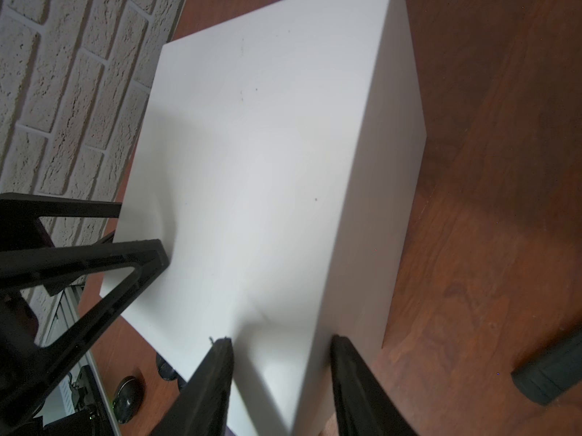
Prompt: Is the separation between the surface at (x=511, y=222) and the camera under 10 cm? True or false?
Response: False

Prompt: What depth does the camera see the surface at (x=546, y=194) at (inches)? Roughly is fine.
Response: About 6 in from the camera.

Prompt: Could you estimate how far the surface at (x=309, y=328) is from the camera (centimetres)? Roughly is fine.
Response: That's 8 cm.

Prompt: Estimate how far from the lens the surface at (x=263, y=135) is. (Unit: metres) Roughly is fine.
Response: 0.10 m from the camera.

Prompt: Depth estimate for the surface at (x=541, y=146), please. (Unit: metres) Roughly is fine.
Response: 0.17 m, roughly.

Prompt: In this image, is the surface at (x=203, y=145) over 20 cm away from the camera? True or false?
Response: False

